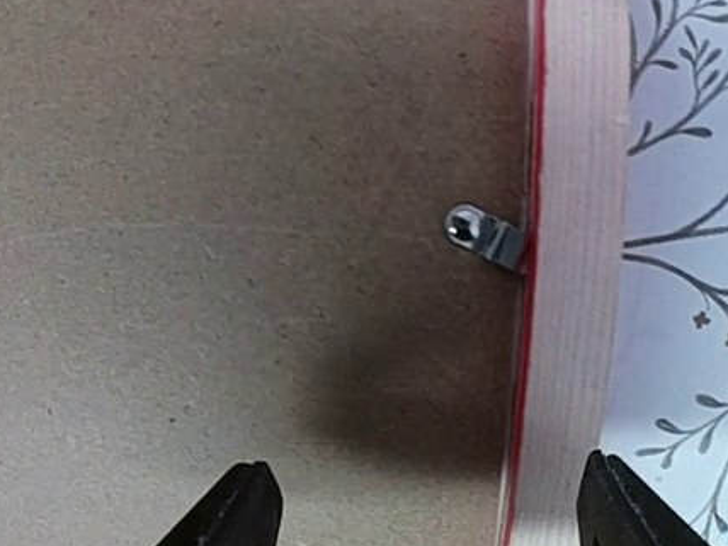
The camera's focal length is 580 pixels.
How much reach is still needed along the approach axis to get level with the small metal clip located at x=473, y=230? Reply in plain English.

The remaining forward travel before the fingers are even with the small metal clip located at x=473, y=230 is 3.3 cm.

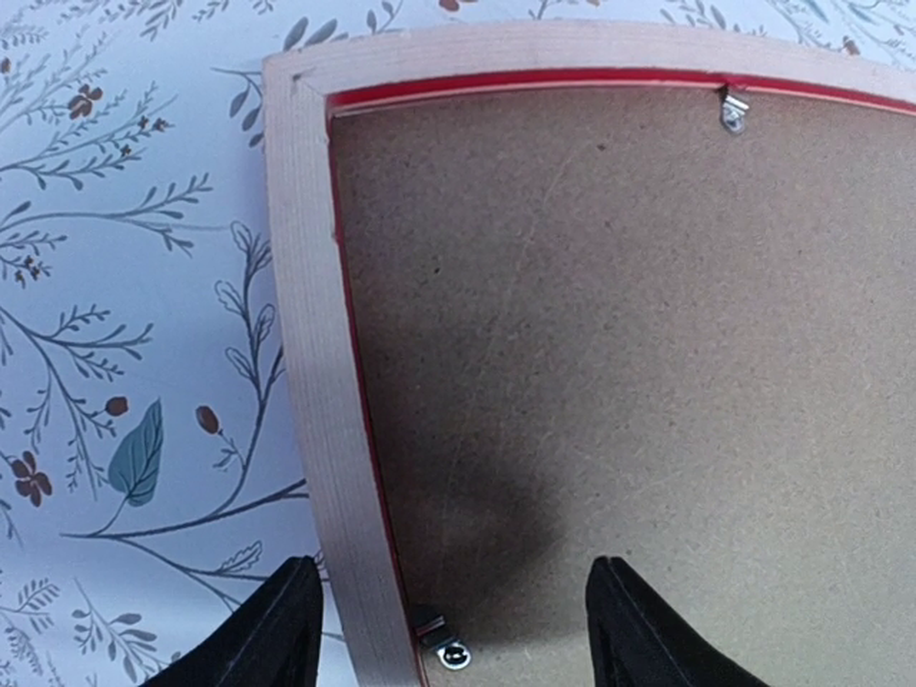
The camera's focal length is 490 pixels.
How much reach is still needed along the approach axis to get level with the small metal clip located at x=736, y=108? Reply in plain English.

The remaining forward travel before the fingers are even with the small metal clip located at x=736, y=108 is 7.8 cm.

